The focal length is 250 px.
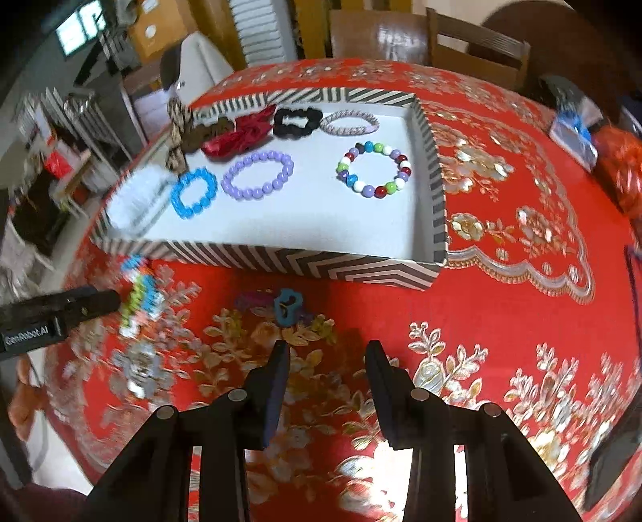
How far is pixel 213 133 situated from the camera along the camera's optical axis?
0.242 m

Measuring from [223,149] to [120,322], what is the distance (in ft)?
0.638

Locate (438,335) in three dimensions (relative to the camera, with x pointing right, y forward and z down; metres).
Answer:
(0.071, 0.139, 0.031)

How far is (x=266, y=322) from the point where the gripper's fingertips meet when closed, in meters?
0.047

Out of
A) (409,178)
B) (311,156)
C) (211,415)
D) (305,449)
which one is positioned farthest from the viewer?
(311,156)

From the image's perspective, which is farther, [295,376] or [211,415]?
[295,376]

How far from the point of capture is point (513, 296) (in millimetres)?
141

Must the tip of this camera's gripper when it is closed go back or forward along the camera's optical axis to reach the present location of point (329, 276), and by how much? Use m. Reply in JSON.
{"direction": "forward", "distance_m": 0.025}

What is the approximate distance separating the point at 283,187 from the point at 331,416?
17.8 cm

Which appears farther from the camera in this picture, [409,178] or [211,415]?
[409,178]

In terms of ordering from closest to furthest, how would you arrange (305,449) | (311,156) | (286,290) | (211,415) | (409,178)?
(211,415) < (305,449) < (286,290) < (409,178) < (311,156)

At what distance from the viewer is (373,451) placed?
0.378 feet

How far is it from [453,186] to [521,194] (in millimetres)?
84

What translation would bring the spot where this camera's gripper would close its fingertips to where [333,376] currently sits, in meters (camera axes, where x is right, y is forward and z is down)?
(0.005, 0.007, 0.016)

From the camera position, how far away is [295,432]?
124mm

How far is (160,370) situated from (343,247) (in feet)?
0.529

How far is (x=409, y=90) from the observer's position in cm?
28.0

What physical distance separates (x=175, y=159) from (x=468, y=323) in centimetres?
31.5

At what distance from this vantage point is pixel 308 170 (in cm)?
20.4

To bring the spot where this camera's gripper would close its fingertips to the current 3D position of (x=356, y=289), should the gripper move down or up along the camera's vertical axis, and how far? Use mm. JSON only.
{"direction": "up", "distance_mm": 33}

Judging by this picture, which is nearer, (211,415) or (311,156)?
(211,415)

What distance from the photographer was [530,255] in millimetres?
151

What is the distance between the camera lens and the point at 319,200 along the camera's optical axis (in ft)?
0.615

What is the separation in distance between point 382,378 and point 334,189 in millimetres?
154

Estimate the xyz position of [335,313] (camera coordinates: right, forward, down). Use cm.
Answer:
(0.7, 15.2, 1.8)

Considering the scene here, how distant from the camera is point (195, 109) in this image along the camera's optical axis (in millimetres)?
251

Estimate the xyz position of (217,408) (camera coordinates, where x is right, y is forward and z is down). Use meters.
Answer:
(-0.035, 0.068, 0.041)
